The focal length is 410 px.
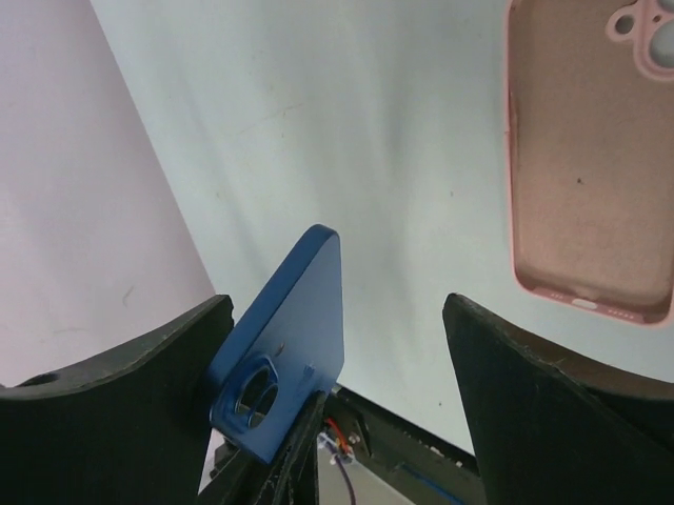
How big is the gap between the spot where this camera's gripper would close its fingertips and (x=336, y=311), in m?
0.044

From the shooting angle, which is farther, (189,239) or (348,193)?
(189,239)

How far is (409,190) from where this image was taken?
0.270 m

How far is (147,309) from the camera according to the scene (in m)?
0.696

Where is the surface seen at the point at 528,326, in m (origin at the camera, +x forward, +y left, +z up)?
(0.246, -0.112, -0.043)

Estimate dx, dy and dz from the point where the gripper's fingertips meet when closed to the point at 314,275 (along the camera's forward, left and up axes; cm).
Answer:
(0.2, 0.9, 1.0)

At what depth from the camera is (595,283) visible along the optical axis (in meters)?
0.203

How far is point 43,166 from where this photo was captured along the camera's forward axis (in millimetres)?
580

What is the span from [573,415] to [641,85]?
0.149m

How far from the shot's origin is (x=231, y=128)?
0.412 meters

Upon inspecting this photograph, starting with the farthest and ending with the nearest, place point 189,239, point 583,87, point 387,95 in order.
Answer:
point 189,239, point 387,95, point 583,87

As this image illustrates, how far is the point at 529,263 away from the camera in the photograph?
0.226 meters

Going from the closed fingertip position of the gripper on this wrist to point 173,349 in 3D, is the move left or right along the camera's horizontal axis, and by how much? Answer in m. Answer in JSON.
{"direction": "left", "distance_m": 0.038}

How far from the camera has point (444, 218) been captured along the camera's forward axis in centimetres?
25.8

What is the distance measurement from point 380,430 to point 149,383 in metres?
0.417

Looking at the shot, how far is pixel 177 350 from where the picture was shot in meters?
0.098

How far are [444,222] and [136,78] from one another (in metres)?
0.498

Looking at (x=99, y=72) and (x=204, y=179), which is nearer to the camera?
(x=204, y=179)

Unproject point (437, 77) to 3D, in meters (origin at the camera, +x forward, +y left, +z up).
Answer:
(0.218, -0.051, 0.095)

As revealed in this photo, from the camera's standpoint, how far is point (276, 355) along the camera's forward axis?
148 mm

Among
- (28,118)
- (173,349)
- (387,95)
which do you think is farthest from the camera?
(28,118)

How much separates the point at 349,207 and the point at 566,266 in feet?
0.543

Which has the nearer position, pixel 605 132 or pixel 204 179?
pixel 605 132

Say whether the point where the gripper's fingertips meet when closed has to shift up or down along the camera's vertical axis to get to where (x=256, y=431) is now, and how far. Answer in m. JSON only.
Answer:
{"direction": "down", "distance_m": 0.051}

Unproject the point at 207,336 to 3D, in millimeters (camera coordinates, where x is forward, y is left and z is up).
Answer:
(119, 39, -23)

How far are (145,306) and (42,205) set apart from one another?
0.708 feet

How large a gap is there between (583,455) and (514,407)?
0.080 feet
